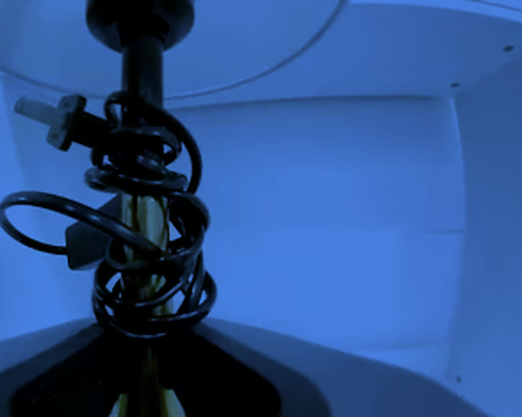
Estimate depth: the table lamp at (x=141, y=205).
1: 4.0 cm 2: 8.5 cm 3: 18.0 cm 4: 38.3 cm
2
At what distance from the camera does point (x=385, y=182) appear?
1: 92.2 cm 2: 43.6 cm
2
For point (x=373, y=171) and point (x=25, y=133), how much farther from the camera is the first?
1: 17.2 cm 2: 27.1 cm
1
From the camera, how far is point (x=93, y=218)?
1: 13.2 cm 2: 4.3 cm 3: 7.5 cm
3
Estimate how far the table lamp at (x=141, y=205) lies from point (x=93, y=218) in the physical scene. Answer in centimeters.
1.7 cm
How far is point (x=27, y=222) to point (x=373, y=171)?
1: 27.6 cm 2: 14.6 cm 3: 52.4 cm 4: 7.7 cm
3
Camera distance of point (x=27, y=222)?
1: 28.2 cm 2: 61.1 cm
1
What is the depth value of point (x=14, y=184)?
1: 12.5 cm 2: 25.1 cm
2
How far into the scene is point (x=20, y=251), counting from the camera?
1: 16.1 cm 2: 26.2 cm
2
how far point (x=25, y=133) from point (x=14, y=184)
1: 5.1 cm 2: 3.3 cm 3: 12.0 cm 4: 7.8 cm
4
